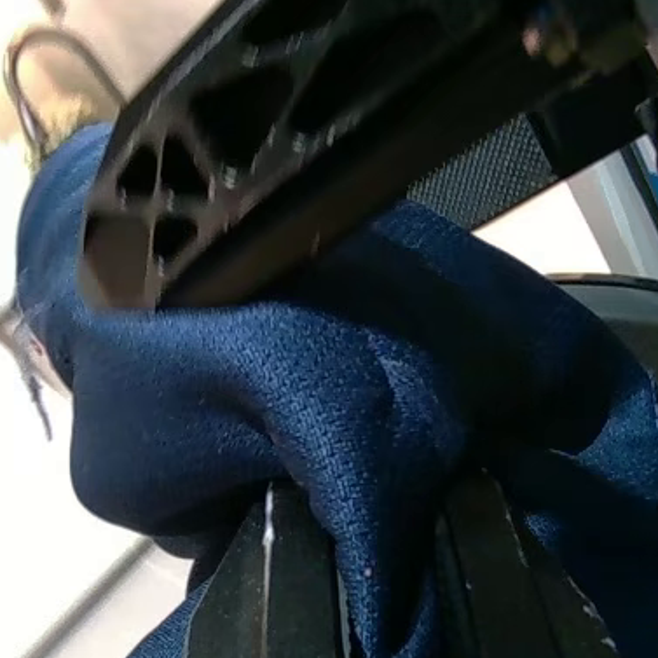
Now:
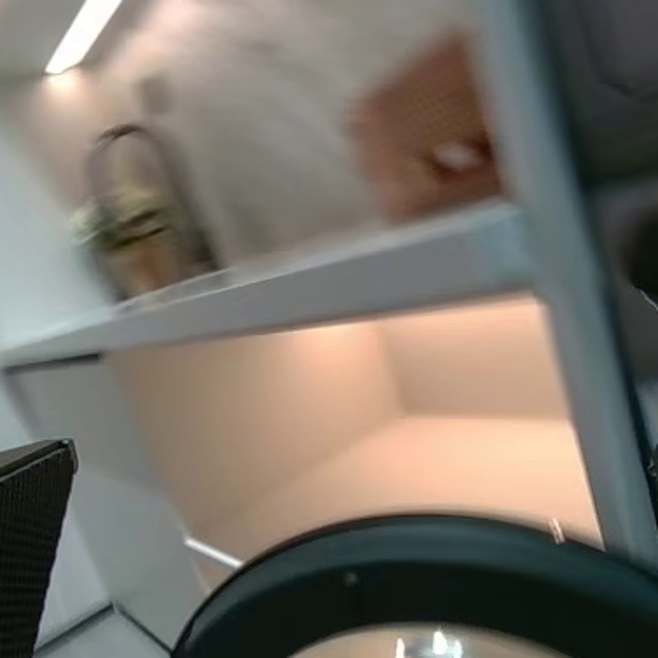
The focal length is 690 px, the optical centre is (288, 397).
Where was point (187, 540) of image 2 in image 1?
hidden
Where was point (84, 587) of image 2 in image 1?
hidden
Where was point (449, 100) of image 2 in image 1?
out of view
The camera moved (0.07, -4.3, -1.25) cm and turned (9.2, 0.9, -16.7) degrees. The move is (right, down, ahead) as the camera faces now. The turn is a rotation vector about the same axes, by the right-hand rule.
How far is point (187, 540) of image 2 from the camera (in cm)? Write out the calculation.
In image 1: hidden, so can't triangulate
Depth by eye ≈ 100.6 cm
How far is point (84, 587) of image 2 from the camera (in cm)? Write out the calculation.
In image 1: hidden, so can't triangulate
Depth by eye ≈ 164.6 cm
